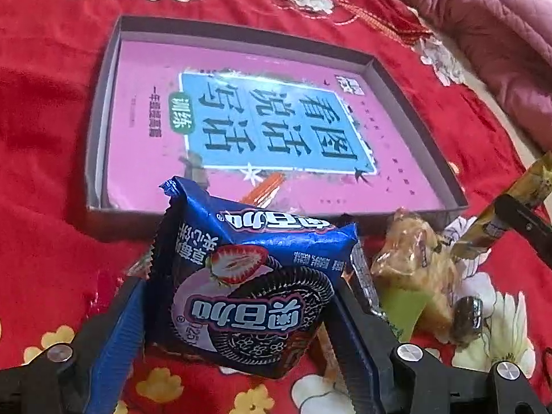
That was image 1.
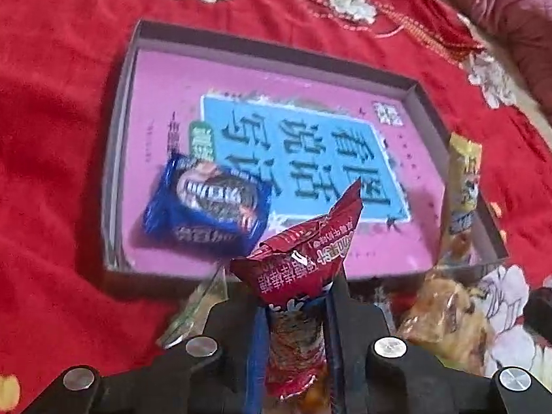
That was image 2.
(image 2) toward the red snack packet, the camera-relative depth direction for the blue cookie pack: closer
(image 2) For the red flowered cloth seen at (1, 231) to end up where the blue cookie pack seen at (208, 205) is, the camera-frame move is 11.6 cm to the right, 1.4 cm up and 4.7 cm forward.
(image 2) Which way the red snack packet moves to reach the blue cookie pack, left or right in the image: left.
